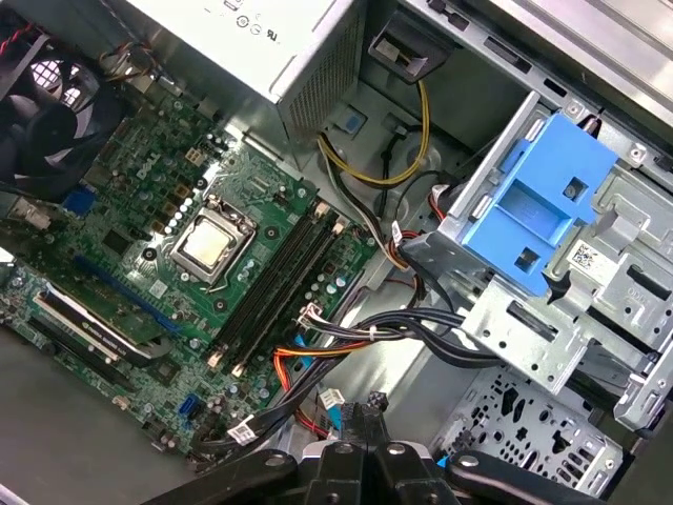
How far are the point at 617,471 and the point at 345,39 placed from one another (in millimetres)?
274

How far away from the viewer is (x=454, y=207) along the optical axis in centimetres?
20.5

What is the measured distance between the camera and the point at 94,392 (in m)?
0.35

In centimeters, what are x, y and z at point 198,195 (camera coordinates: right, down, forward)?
(-11.9, -5.3, 35.6)

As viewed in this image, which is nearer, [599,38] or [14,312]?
[599,38]

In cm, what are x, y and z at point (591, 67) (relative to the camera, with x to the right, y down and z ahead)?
(12.4, -9.2, 20.0)

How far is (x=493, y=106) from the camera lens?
10.03 inches

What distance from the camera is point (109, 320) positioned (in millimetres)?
283

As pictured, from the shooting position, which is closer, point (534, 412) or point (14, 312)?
point (534, 412)

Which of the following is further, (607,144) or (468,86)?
(468,86)

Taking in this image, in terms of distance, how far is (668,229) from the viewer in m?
0.21

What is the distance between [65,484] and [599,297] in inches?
12.85

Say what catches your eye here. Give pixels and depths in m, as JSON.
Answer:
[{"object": "blue plastic latch", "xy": [537, 188], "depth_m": 0.203}]

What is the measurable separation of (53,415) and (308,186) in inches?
10.22

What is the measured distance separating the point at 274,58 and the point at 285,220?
0.16 m

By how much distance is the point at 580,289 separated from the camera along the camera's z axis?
0.680 ft

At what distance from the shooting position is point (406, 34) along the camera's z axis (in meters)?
0.22

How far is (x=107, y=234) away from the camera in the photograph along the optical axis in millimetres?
352
